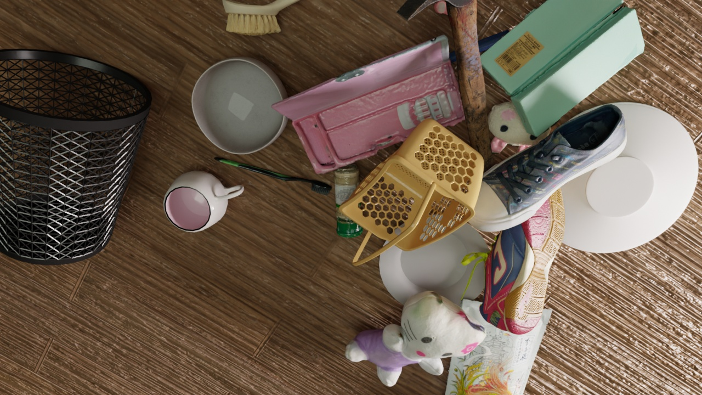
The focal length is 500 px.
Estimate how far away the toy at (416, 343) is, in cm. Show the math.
Opposite edges: (345, 354), (485, 333)
Actual size ≈ 22.3 cm
Apparent size = √((485 − 345)² + (354 − 333)²) = 142 px
Distance = focal length × actual size / apparent size = 500 × 22.3 / 142 = 78.5 cm
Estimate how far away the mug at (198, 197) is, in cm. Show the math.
Opposite edges: (217, 178), (176, 227)
Actual size ≈ 9.8 cm
Apparent size = √((217 − 176)² + (227 − 178)²) = 64 px
Distance = focal length × actual size / apparent size = 500 × 9.8 / 64 = 76.6 cm
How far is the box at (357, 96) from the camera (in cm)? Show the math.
Opposite edges: (273, 107), (447, 39)
Actual size ≈ 25.3 cm
Apparent size = √((447 − 273)² + (107 − 39)²) = 187 px
Distance = focal length × actual size / apparent size = 500 × 25.3 / 187 = 67.6 cm
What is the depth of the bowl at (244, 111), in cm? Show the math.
Opposite edges: (239, 57), (239, 154)
Actual size ≈ 13.8 cm
Apparent size = 154 − 57 = 97 px
Distance = focal length × actual size / apparent size = 500 × 13.8 / 97 = 71.1 cm
